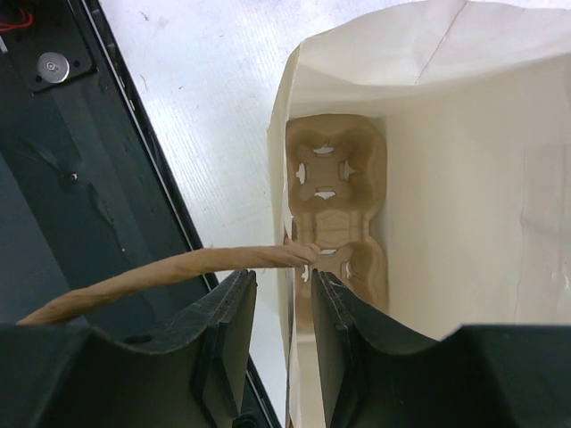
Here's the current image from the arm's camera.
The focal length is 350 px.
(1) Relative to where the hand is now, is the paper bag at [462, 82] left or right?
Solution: right
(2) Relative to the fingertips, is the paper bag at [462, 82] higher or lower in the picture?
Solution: higher
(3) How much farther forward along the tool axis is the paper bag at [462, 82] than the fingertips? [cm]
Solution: 7
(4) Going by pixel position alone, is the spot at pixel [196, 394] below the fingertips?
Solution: yes
